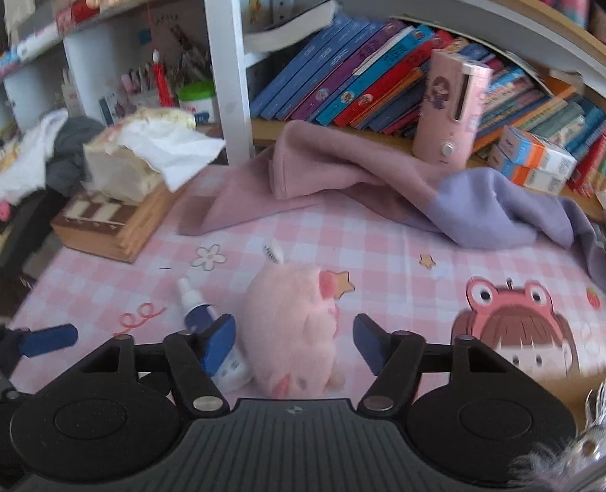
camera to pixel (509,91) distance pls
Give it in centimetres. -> 31 cm
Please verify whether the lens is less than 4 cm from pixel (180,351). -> no
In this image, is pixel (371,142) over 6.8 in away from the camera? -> yes
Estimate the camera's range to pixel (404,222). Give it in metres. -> 0.33 m
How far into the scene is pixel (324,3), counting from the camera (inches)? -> 11 in
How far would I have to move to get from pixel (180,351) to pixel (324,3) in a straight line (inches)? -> 16 in
